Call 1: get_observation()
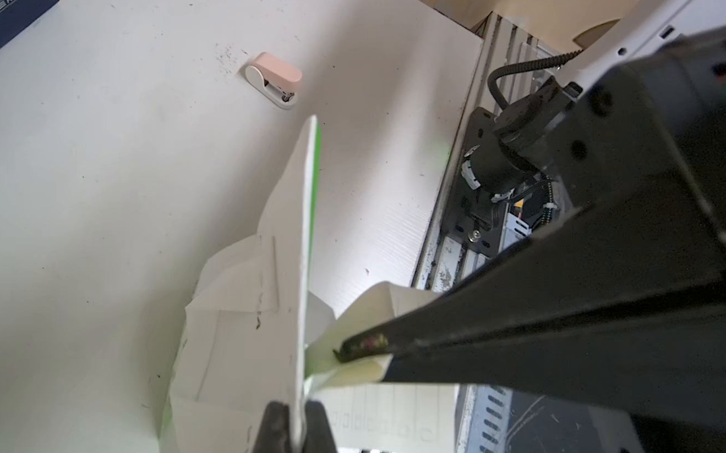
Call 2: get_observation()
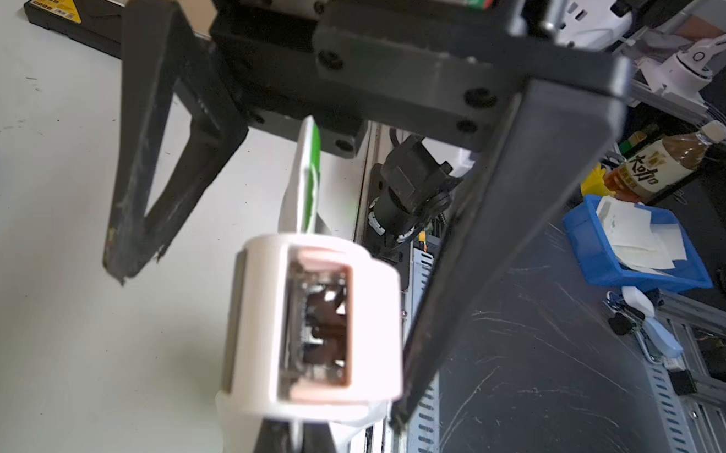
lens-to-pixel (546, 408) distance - 512 mm.
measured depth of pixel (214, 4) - 121 mm.
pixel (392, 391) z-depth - 87 mm.
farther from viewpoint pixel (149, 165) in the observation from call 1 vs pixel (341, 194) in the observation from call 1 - Pixel (341, 194) in the observation from call 1.
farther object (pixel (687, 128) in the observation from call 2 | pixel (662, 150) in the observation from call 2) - Pixel (687, 128) in the observation from call 2.
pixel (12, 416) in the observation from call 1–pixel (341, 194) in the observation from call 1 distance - 335 mm.
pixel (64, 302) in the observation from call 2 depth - 334 mm.
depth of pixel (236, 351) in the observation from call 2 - 79 mm.
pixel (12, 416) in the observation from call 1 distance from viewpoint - 232 mm.
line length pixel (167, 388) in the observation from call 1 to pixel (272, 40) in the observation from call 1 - 386 mm.
